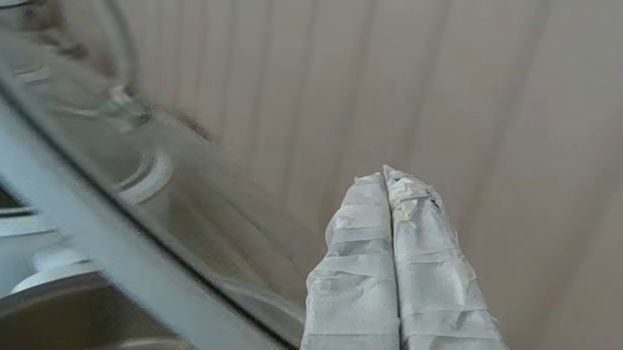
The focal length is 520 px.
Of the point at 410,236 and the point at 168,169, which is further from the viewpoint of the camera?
the point at 168,169

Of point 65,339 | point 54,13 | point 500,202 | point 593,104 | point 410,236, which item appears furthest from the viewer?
point 54,13

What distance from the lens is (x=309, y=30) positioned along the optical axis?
50.6 cm

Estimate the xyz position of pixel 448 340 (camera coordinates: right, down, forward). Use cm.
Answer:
(2.1, 2.6, 7.6)

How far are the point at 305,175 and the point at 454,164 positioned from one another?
0.626ft

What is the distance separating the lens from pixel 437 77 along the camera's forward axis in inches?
15.25

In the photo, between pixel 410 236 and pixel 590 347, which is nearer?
pixel 410 236

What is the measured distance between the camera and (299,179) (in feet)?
1.773

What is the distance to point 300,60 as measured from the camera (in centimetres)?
52.2

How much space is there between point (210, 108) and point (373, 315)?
635 mm

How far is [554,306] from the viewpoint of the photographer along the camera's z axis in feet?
1.062

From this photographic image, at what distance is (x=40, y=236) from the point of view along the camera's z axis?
1.554 ft

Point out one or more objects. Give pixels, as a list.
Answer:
- lid (97,220)

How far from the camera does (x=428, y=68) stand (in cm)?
39.4

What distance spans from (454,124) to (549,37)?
0.294ft

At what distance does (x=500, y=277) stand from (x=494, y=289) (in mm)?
11

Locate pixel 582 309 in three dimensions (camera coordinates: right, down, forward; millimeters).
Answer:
(174, 86, 308)

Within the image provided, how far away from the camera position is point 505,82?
0.342 meters
